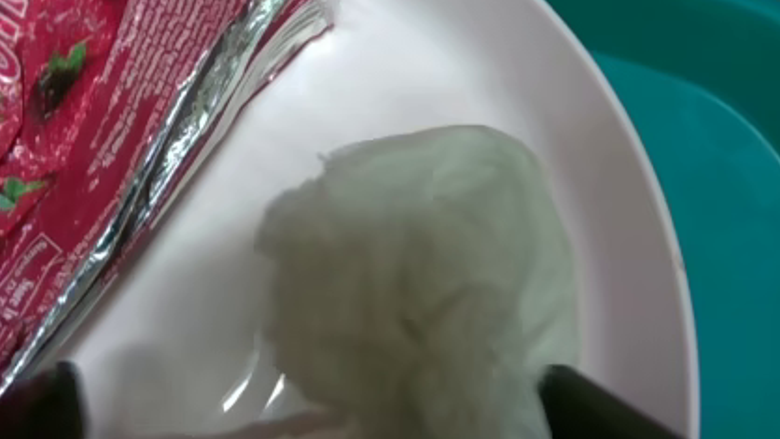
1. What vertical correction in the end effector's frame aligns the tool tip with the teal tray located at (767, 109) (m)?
Move the gripper 0.034 m up.
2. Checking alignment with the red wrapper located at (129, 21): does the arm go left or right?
Easy: left.
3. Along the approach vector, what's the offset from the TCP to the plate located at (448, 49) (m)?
That'd be 0.044 m.
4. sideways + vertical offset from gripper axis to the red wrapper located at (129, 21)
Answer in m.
It's 0.030 m left and 0.052 m up.
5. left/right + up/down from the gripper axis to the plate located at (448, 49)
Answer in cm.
The gripper should go 2.7 cm right and 4.5 cm up.
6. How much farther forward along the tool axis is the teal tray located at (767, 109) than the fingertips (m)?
Estimated 0.041 m.
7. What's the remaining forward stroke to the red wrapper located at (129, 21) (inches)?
About 1.3 in along the axis.
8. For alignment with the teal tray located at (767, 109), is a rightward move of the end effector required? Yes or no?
yes
